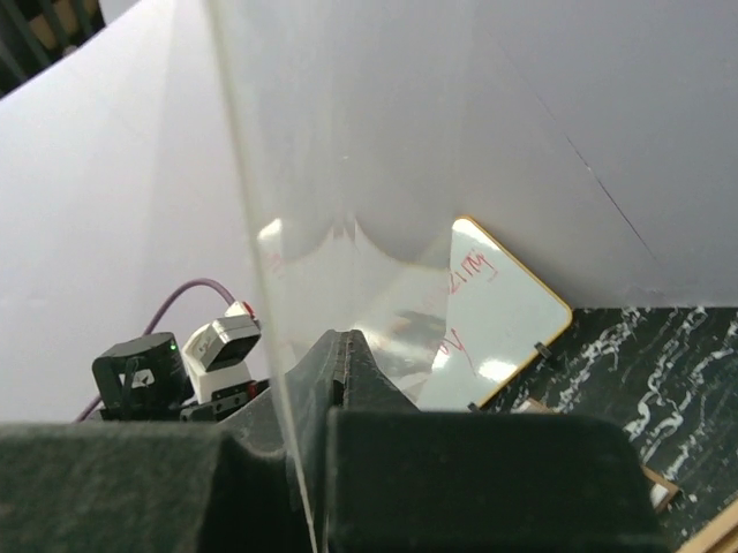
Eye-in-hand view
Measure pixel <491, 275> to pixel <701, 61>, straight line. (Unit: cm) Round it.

They're about 48 cm apart.

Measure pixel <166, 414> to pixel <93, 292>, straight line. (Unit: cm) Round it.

They're about 52 cm apart.

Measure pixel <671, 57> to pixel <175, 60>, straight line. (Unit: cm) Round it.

They're about 80 cm apart.

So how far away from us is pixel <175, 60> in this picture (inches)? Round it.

Somewhere near 36 in.

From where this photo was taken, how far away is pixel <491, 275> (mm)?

Depth: 887 mm.

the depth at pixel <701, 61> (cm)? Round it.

45 cm, roughly.

